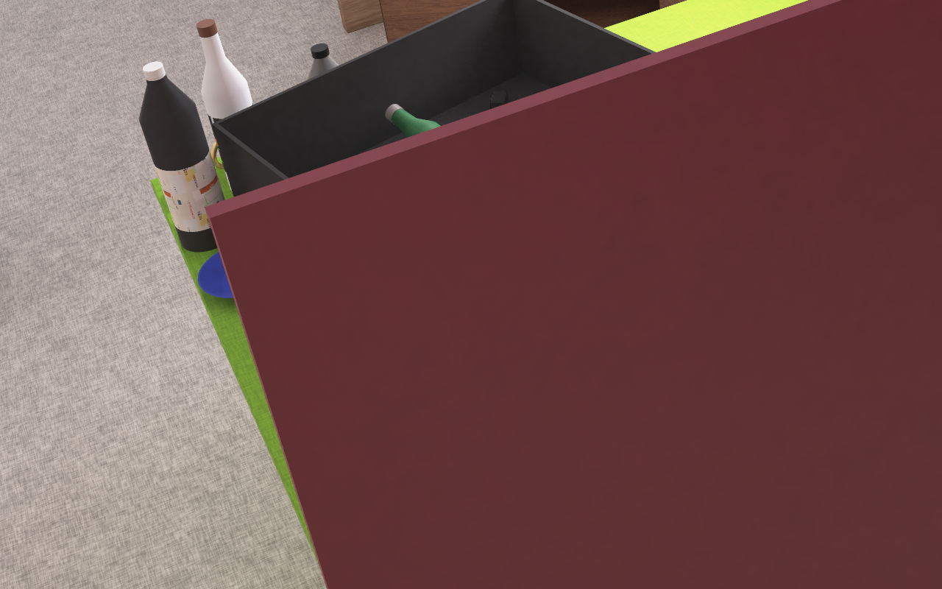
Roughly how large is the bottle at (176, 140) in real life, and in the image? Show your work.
Real span ~ 31.7 cm
Edges: (150, 62), (212, 249)
Span in the image = sqrt((212 - 150)**2 + (249 - 62)**2) = 197 px
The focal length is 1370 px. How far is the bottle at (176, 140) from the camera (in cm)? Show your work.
Distance = focal length * real span / span in the image = 1370 * 31.7 / 197 = 220.5 cm
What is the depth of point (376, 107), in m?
2.337
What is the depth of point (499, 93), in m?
2.410
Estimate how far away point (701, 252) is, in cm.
142.6
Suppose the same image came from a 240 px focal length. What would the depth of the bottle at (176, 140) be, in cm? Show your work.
Distance = focal length * real span / span in the image = 240 * 31.7 / 197 = 38.6 cm
